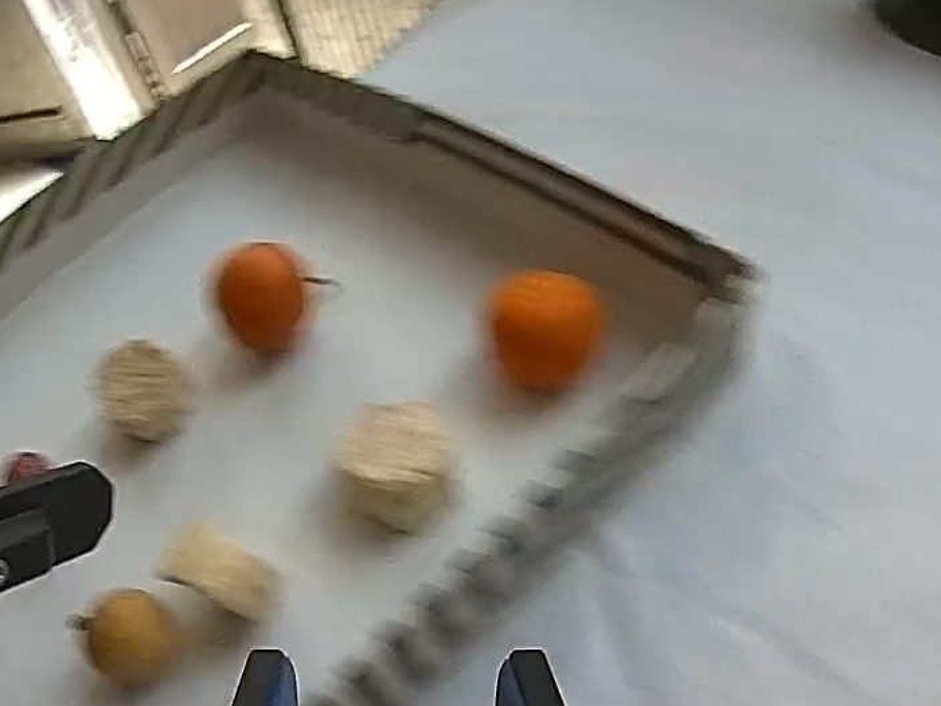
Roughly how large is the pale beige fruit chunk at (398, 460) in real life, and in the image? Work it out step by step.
Actual size ≈ 3.1 cm
Edges: (371, 516), (427, 404)
Size in pixels = √((427 - 371)² + (516 - 404)²) = 125 px
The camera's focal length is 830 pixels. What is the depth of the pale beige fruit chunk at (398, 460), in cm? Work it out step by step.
Distance = focal length · actual size / size in pixels = 830 · 3.1 / 125 = 20.6 cm
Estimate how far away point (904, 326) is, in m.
0.205
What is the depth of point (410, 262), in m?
0.258
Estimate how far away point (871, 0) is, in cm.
29.8
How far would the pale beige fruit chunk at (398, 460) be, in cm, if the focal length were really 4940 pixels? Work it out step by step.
Distance = focal length · actual size / size in pixels = 4940 · 3.1 / 125 = 122.5 cm
